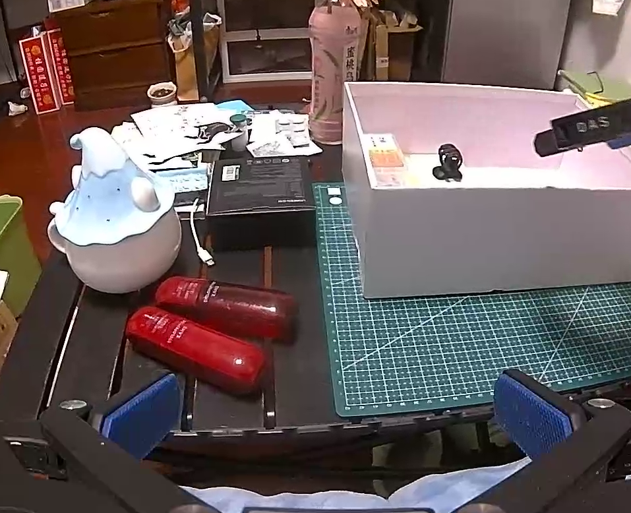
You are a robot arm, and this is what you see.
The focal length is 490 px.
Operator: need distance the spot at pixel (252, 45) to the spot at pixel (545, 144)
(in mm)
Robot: ~2006 millimeters.
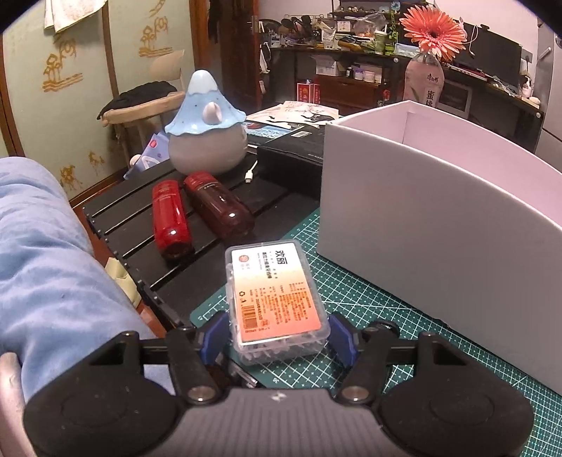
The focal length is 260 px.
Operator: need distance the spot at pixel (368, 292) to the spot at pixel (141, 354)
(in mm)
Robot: ~167 millimeters.
